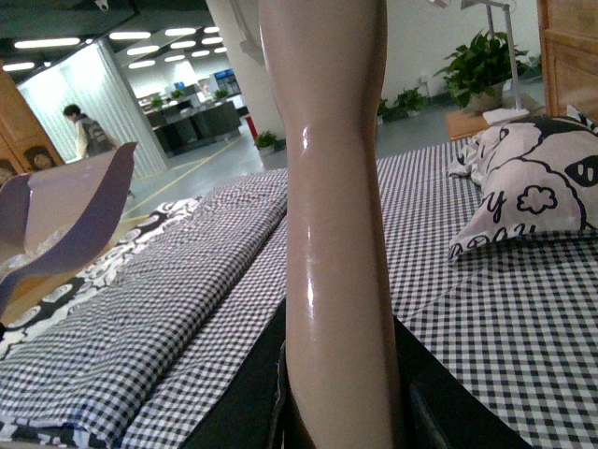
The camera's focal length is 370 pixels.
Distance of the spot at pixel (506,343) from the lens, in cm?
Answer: 60.4
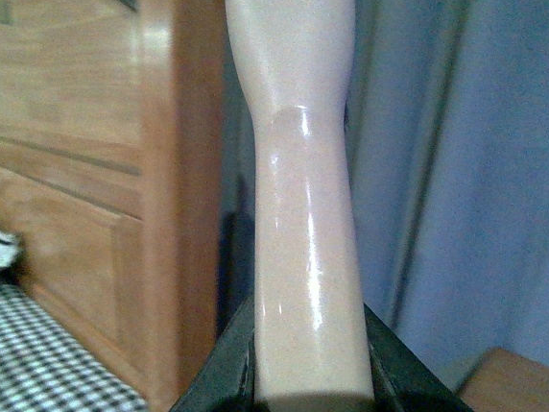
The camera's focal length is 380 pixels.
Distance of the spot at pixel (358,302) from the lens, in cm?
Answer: 8.0
